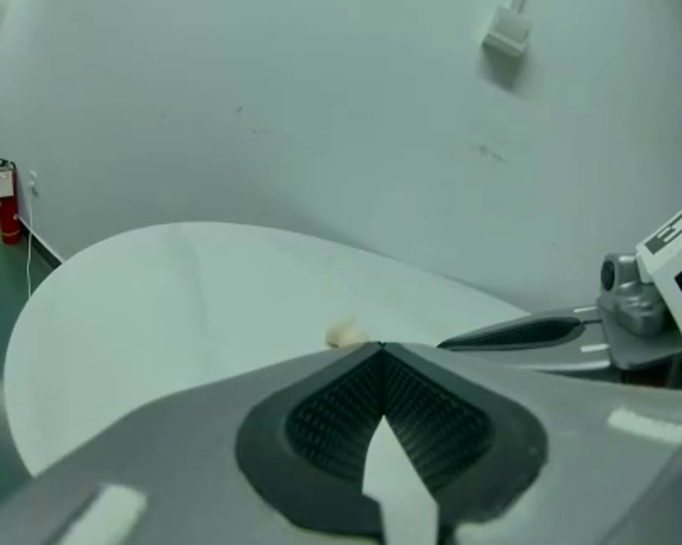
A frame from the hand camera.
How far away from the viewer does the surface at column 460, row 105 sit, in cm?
Approximately 41.5 centimetres.
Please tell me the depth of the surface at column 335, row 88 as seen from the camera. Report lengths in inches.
That's 17.7 inches.
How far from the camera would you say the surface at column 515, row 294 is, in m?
0.584 metres, roughly.
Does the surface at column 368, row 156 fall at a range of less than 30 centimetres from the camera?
No
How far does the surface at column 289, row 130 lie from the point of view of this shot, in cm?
51.0 centimetres, roughly.
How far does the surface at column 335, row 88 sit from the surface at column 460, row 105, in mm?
About 273 millimetres, straight-line.
